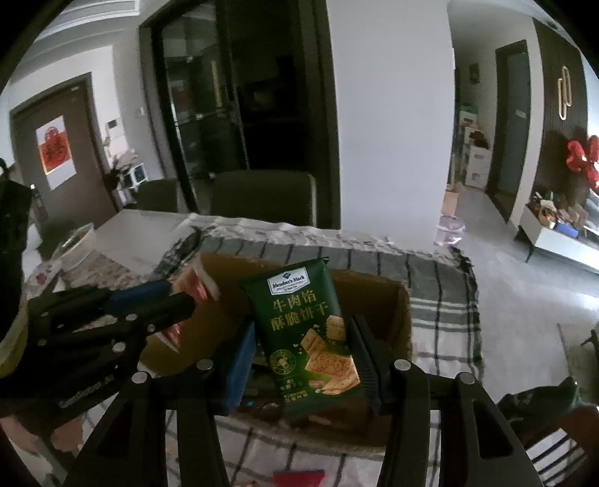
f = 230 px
(1) To grasp the green packet at column 300, row 325, what opening width is needed?
A. 42 millimetres
B. 83 millimetres
C. 21 millimetres
D. 167 millimetres
Solution: A.
(2) What distance is the green packet at column 300, row 325 from the camera at?
A. 109 millimetres
B. 503 millimetres
C. 234 millimetres
Solution: A.
(3) Find the distance between the brown cardboard box at column 375, row 298 and the camera.
A. 772 millimetres
B. 212 millimetres
C. 404 millimetres
D. 111 millimetres
Solution: B.
